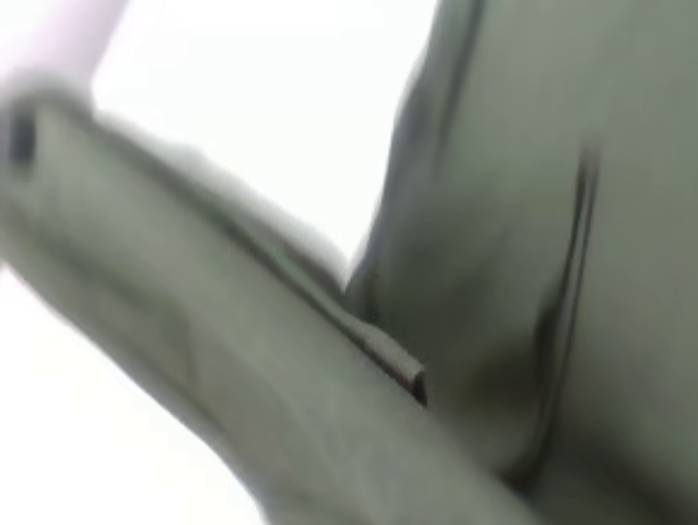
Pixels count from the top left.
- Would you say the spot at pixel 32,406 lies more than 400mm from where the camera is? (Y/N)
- Y
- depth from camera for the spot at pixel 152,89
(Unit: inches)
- 31.3in.
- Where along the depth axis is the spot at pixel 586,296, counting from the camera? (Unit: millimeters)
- 435mm, roughly.
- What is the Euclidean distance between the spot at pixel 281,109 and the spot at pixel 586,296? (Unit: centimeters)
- Roughly 25.9cm.
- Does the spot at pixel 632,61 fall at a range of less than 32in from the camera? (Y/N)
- Y
